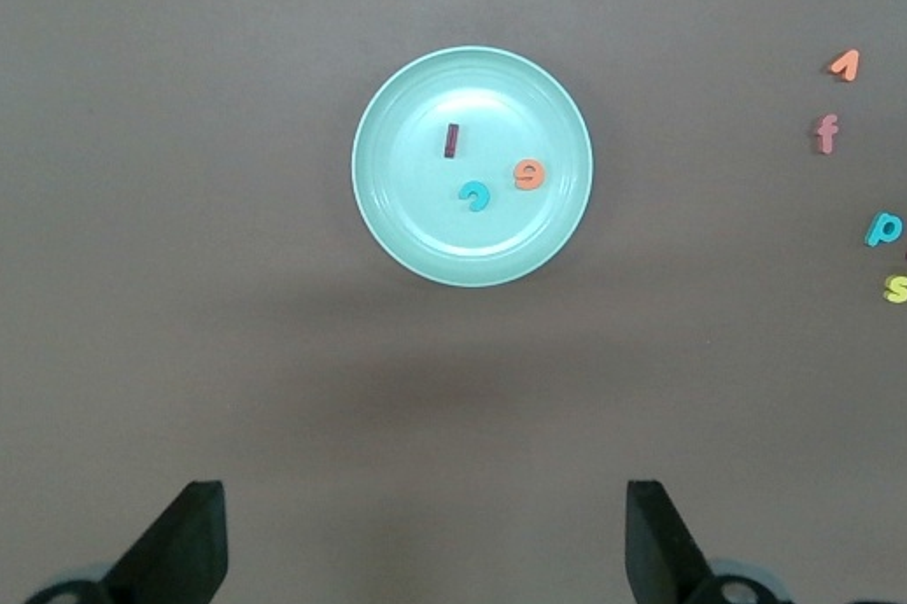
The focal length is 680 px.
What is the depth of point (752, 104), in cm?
58.1
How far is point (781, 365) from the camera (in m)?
0.622
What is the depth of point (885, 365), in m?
0.625
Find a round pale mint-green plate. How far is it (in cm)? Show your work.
Position in the image: (513, 116)
Edges: (387, 81), (557, 251)
Size in pixels = √((557 - 387)² + (251 - 81)²) = 240 px
Physical size ≈ 19.8 cm
Distance from the camera = focal length · physical size / size in pixels = 680 · 19.8 / 240 = 56.1 cm
